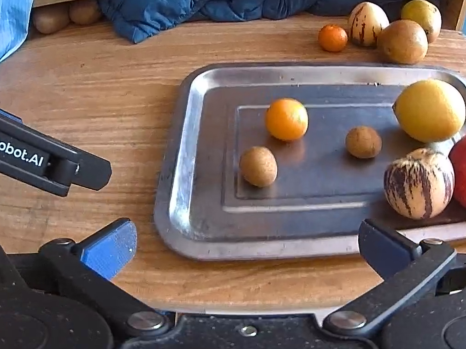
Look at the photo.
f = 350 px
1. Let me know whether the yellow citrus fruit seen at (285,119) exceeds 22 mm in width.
Yes
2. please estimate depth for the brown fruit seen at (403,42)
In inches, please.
13.0 in
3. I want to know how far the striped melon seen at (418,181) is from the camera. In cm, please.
19.8 cm
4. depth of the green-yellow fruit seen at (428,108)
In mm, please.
250 mm
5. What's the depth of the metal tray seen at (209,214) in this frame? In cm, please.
23.9 cm
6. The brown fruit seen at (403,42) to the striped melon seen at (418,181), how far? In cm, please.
19.4 cm
